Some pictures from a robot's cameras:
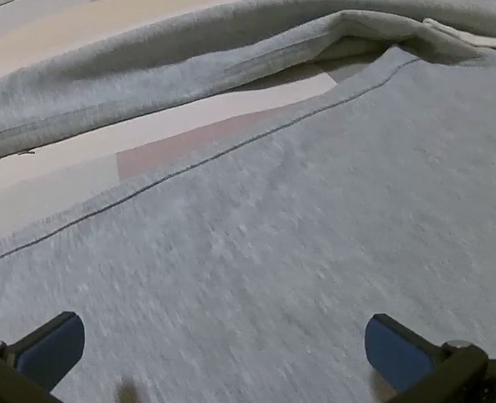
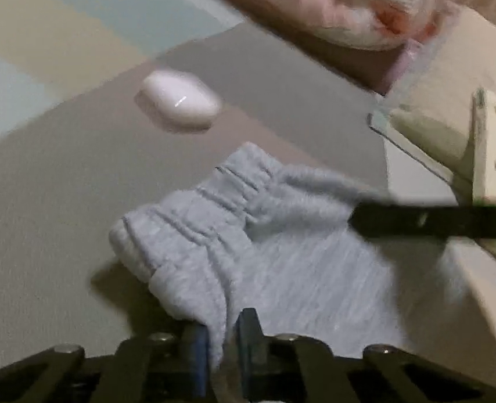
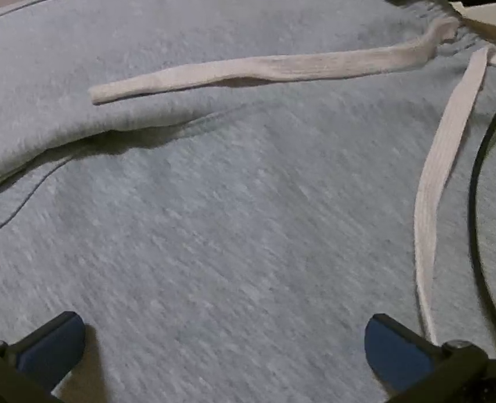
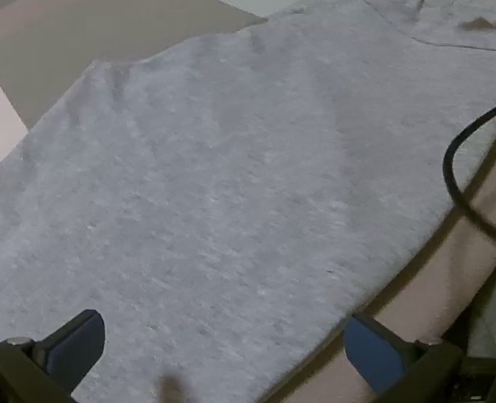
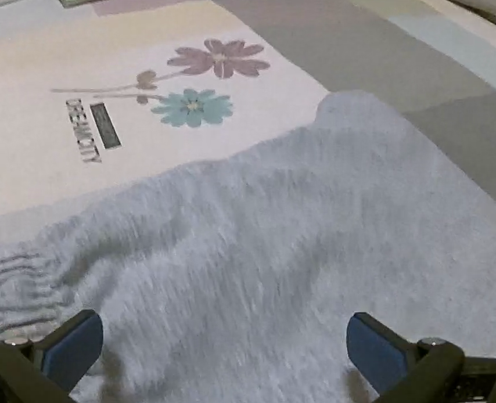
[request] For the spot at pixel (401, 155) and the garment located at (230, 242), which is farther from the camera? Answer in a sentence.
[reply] Out of the spot at pixel (401, 155) and the garment located at (230, 242), the one further from the camera is the spot at pixel (401, 155).
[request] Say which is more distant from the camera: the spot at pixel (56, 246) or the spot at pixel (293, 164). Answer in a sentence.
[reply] In terms of distance to the camera, between the spot at pixel (56, 246) and the spot at pixel (293, 164) the larger belongs to the spot at pixel (293, 164).
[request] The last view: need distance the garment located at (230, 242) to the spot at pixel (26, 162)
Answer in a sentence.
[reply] The spot at pixel (26, 162) lies at a distance from the garment located at (230, 242) of about 200 millimeters.
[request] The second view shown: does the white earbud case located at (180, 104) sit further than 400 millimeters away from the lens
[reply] no
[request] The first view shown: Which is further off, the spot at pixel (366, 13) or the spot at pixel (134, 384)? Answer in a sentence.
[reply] Between the spot at pixel (366, 13) and the spot at pixel (134, 384), the more distant from the lens is the spot at pixel (366, 13).
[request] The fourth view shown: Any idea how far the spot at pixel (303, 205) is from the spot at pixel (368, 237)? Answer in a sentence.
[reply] In the real scene, the spot at pixel (303, 205) and the spot at pixel (368, 237) are separated by 41 millimeters, point to point.
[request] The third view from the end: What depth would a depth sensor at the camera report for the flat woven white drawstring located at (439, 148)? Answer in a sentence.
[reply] Looking through the camera, the flat woven white drawstring located at (439, 148) is about 204 millimeters away.
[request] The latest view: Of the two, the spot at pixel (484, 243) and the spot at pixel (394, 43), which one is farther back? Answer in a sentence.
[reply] Of the spot at pixel (484, 243) and the spot at pixel (394, 43), the camera is farther from the spot at pixel (394, 43).
